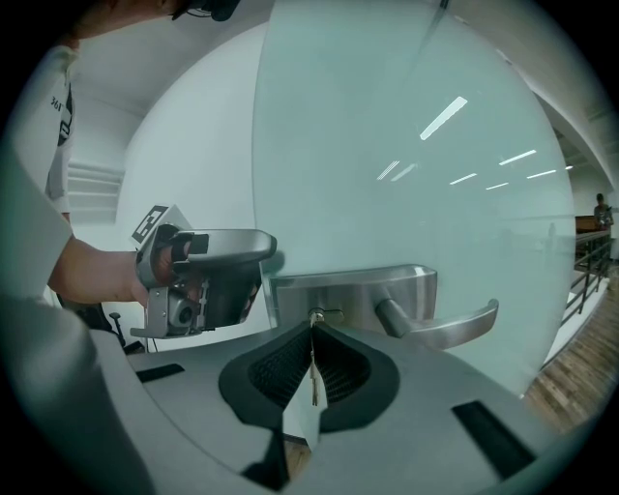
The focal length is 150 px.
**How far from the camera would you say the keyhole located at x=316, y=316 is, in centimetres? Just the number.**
13.6

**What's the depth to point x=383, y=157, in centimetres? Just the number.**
13.2

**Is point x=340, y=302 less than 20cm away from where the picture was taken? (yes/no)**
yes

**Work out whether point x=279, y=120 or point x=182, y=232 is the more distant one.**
point x=279, y=120

